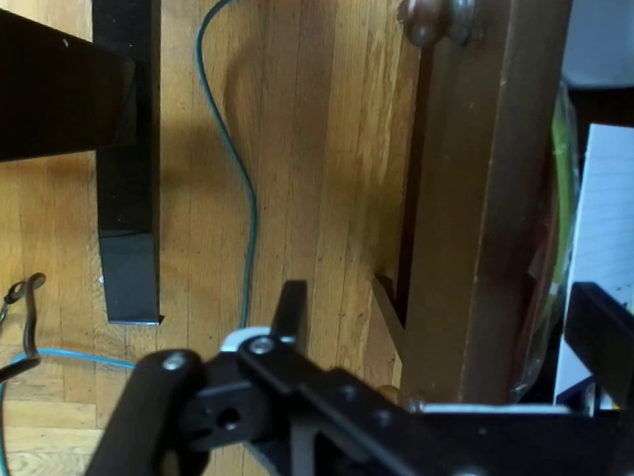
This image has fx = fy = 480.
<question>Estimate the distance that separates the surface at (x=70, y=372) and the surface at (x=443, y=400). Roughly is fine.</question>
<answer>84 cm</answer>
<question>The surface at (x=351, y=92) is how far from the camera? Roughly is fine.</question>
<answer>77 cm</answer>
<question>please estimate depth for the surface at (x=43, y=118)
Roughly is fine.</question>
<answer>39 cm</answer>
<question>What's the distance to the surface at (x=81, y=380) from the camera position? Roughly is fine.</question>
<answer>87 cm</answer>
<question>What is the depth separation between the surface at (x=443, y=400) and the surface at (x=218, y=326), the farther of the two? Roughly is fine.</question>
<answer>65 cm</answer>
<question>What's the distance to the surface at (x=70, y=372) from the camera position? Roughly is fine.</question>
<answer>87 cm</answer>
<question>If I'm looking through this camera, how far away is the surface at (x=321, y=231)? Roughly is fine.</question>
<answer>82 cm</answer>
